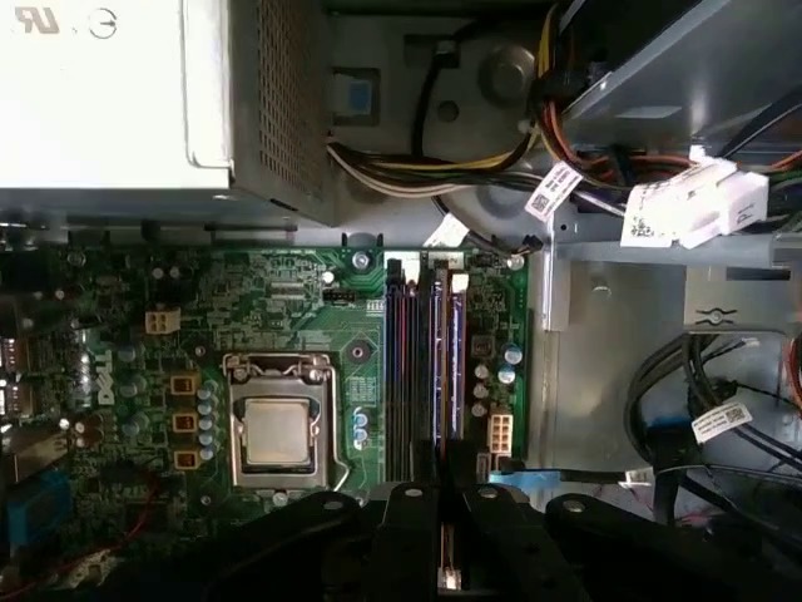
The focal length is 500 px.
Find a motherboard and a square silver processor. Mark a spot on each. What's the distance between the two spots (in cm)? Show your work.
Motherboard: at (193, 388), depth ≈ 22.9 cm
Square silver processor: at (277, 420), depth ≈ 23.4 cm
Offset across the image ≈ 4.1 cm
Depth offset = 23.4 - 22.9 = 0.5 cm
Distance = √(offset across the image² + depth offset²) = √(4.1² + 0.5²) = 4.1 cm
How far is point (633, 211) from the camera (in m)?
0.137
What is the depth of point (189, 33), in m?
0.084
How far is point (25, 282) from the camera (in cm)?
21.4
